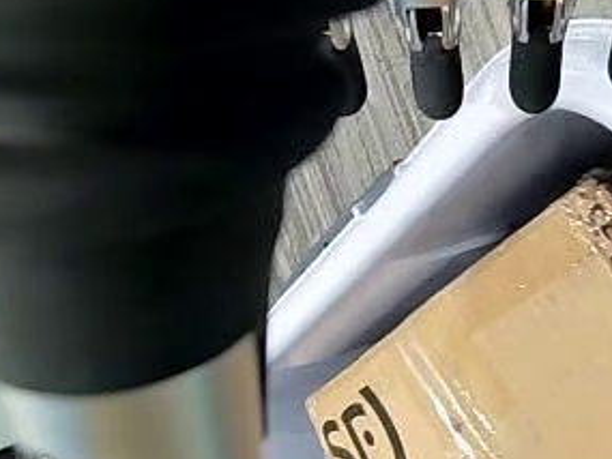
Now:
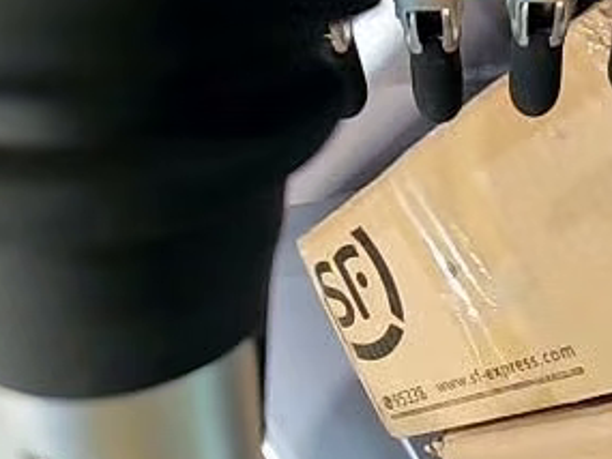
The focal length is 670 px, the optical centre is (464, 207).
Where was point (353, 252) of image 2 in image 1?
[360, 410]
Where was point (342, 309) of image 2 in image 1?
out of view
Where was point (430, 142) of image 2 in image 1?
[431, 308]
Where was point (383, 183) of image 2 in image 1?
[388, 344]
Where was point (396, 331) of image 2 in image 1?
out of view
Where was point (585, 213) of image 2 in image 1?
[579, 369]
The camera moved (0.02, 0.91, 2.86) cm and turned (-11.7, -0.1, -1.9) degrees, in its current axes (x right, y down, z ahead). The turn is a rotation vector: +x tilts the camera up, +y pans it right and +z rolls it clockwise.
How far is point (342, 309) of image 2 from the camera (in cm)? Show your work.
Match in image 1: out of view, so can't triangulate
Depth: about 41.1 cm
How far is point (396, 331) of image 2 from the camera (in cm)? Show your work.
Match in image 1: out of view, so can't triangulate
Depth: about 38.2 cm
